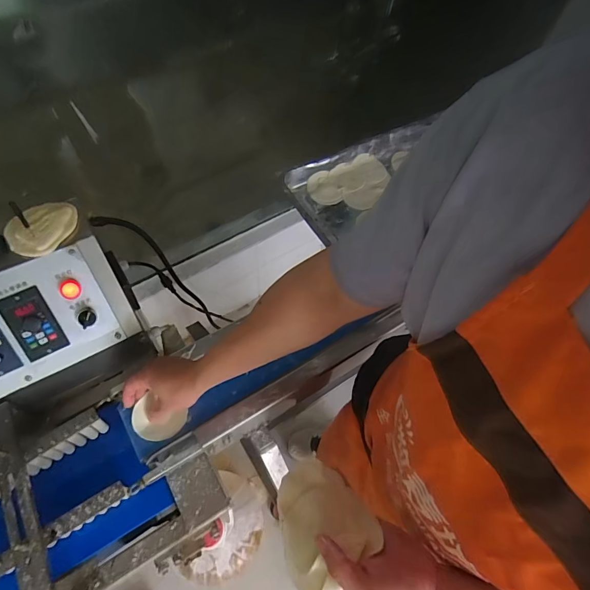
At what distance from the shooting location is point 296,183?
832 millimetres

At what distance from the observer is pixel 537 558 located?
26.6 centimetres

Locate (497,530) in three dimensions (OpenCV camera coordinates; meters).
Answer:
(0.150, 0.176, 0.287)

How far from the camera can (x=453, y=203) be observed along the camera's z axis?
0.826 ft

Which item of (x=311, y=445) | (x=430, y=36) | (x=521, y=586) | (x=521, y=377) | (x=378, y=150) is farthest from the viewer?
(x=311, y=445)

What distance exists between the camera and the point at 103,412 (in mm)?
605

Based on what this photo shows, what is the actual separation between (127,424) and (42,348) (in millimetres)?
176

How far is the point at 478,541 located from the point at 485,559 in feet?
0.050

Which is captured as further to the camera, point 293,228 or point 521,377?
point 293,228

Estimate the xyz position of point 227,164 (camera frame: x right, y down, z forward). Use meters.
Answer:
(-0.246, -0.471, 1.330)

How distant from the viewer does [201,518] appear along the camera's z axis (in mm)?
557

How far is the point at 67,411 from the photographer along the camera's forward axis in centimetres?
63.1

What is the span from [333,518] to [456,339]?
243 millimetres

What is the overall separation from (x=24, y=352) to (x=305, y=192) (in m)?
0.622

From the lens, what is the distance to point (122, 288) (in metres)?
0.581

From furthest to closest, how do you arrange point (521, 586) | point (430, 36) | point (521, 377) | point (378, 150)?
point (430, 36) > point (378, 150) > point (521, 586) > point (521, 377)

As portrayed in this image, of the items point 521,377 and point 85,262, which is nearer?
point 521,377

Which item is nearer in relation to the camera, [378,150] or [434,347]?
[434,347]

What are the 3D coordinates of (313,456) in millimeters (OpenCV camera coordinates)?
(57, 542, 1253)

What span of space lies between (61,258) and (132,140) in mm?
1055

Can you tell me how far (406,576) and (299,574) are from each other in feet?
0.318

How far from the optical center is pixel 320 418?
4.399 feet

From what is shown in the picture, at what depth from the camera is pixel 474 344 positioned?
25.8 cm
